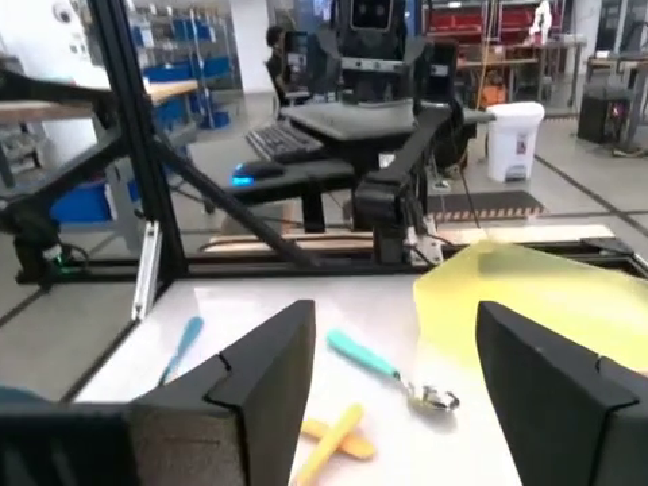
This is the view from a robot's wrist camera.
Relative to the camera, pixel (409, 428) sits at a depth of 42.2cm.
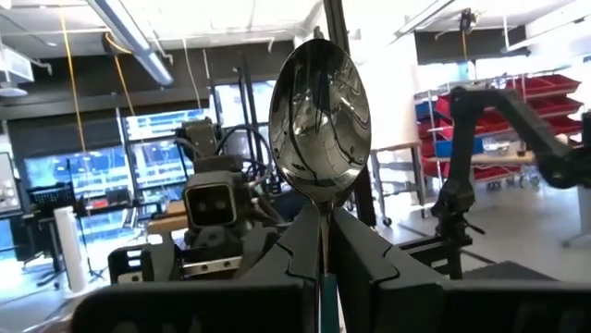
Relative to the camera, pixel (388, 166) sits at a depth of 393.1cm.
